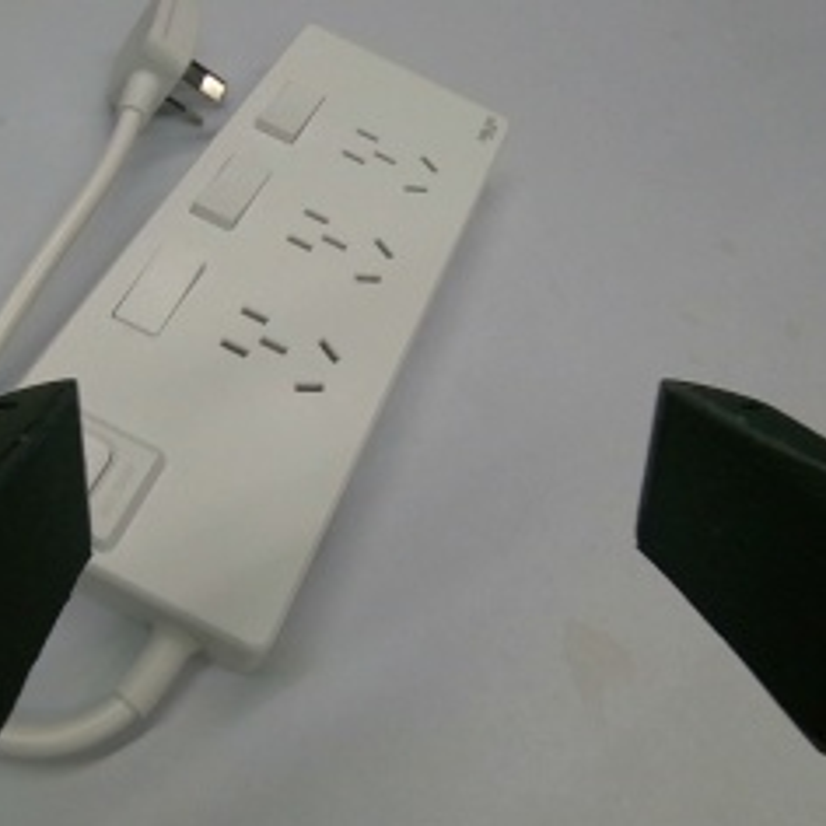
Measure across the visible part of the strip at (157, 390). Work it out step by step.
Actual size ≈ 8.6 cm
Edge pixels: (50, 341), (349, 478)
Size in pixels = √((349 - 50)² + (478 - 341)²) = 329 px
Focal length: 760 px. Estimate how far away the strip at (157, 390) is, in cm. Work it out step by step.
Distance = focal length × actual size / size in pixels = 760 × 8.6 / 329 = 19.9 cm
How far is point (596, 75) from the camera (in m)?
0.34
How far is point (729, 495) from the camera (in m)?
0.09
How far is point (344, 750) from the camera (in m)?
0.19
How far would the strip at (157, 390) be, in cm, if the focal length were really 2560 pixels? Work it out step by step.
Distance = focal length × actual size / size in pixels = 2560 × 8.6 / 329 = 66.9 cm
